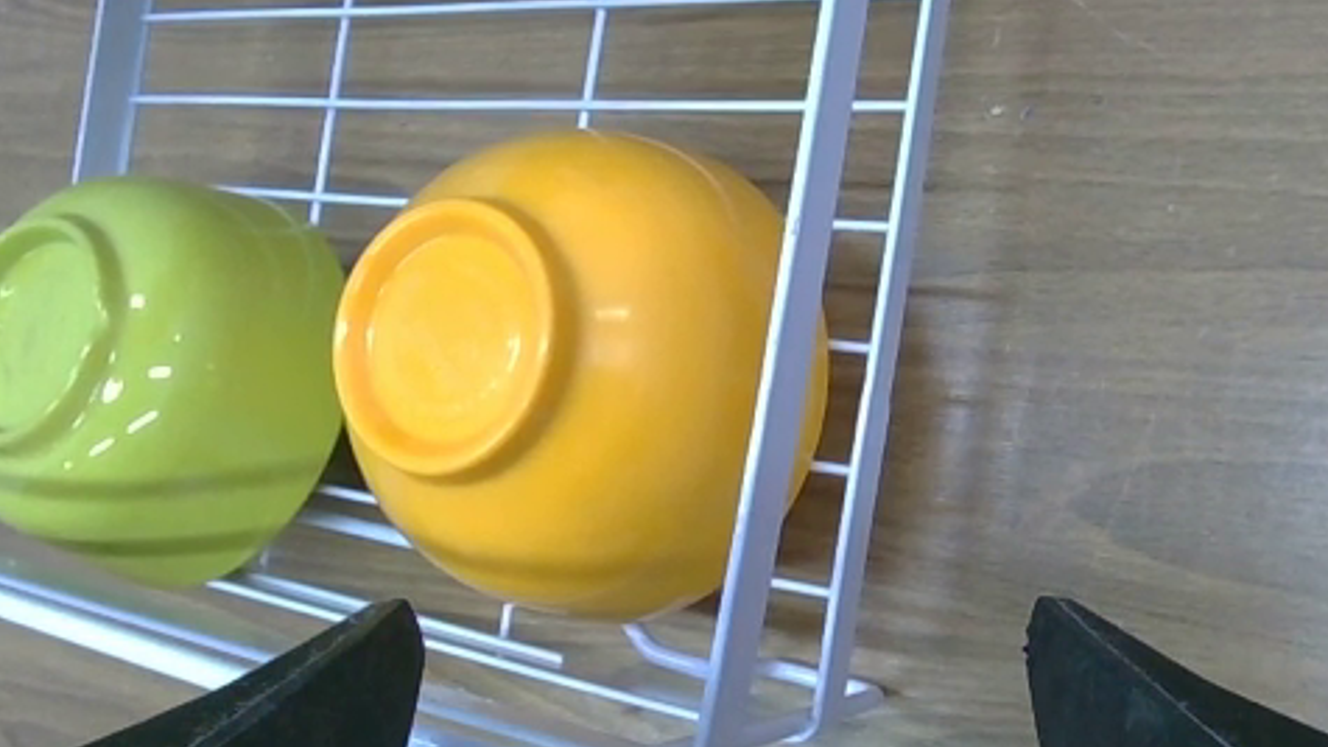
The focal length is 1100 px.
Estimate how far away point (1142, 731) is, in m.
0.104
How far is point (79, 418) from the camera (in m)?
0.249
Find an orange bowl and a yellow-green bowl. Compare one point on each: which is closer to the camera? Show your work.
Orange bowl: at (552, 325), depth ≈ 19.5 cm
Yellow-green bowl: at (135, 339), depth ≈ 24.7 cm
Comparison: 19.5 < 24.7
Answer: orange bowl
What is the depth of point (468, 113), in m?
0.337
